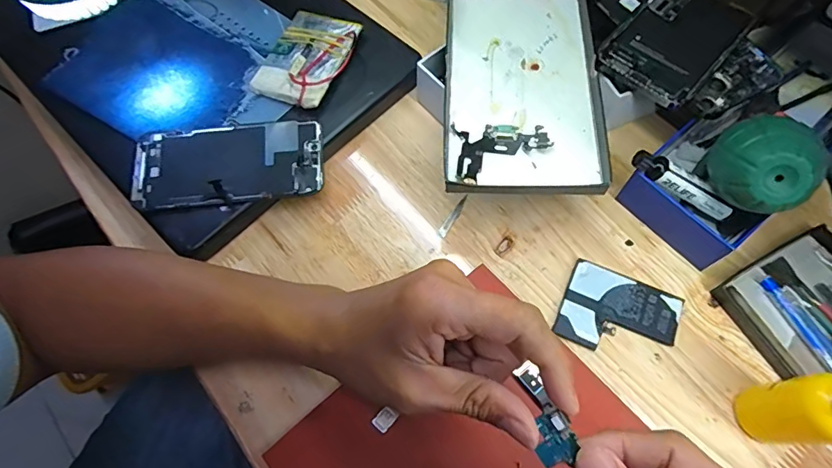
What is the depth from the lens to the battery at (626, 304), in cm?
33.2
